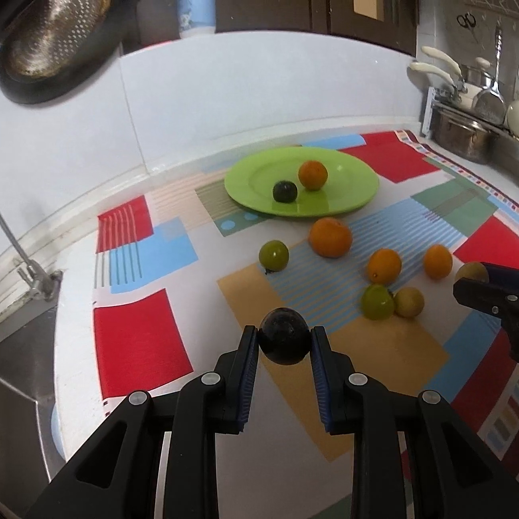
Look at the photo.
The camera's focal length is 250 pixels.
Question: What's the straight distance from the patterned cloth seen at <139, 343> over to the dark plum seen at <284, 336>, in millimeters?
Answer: Best guess: 145 mm.

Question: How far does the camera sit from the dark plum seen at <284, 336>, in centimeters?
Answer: It's roughly 10.5 cm from the lens.

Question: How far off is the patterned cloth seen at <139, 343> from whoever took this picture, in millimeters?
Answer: About 175 mm.

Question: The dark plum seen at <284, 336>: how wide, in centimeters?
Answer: Just about 2.4 cm.

